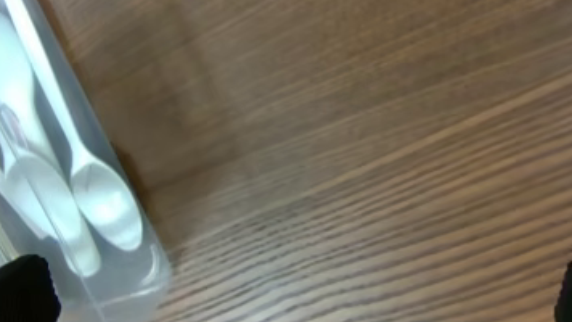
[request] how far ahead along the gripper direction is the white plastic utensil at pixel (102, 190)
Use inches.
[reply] About 6.8 in.
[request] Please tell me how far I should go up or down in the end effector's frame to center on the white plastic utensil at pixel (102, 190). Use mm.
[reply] It's 102 mm down in the gripper's frame.
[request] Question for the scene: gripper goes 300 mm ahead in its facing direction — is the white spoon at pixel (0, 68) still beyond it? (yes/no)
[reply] no
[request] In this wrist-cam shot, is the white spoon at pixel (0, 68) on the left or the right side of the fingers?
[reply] Hmm, left.
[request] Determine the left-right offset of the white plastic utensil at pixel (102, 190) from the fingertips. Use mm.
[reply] From here, 117 mm left.
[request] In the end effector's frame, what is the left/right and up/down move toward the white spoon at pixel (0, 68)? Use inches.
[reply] It's 6.8 in left and 1.5 in down.
